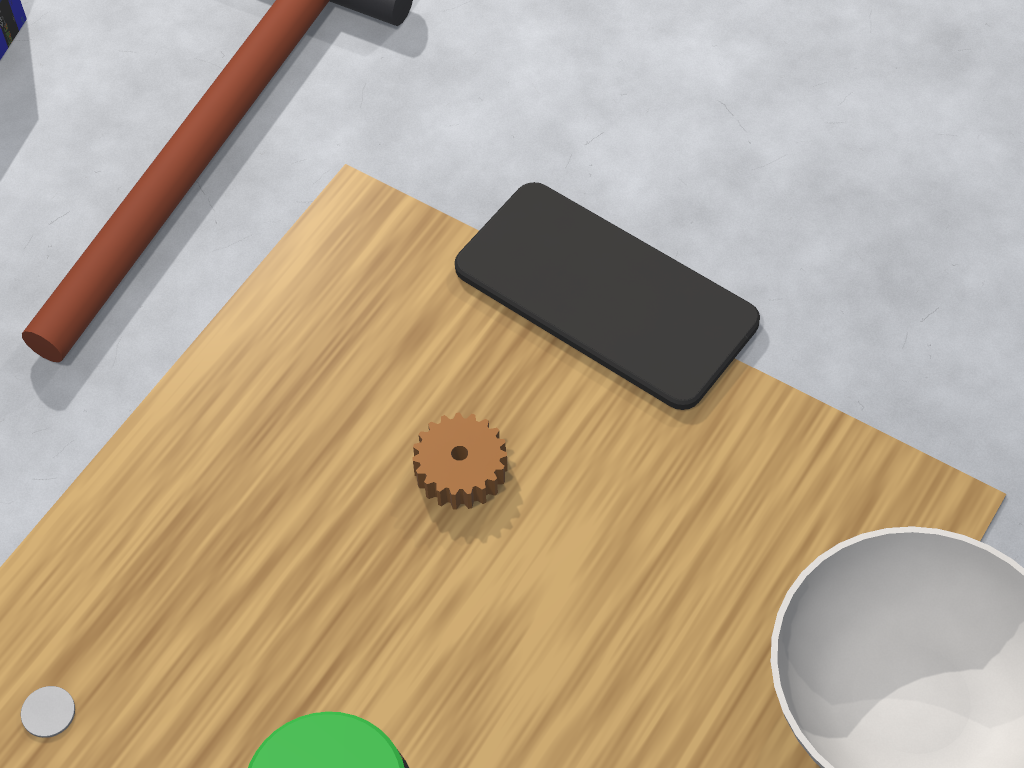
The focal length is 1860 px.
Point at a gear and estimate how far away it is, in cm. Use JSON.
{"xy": [460, 461], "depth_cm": 92.7}
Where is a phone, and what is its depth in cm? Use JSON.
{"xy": [608, 295], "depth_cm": 98.7}
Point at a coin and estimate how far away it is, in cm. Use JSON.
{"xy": [47, 711], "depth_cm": 87.5}
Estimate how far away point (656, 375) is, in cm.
96.0
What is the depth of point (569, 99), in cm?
107.3
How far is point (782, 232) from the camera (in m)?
1.019
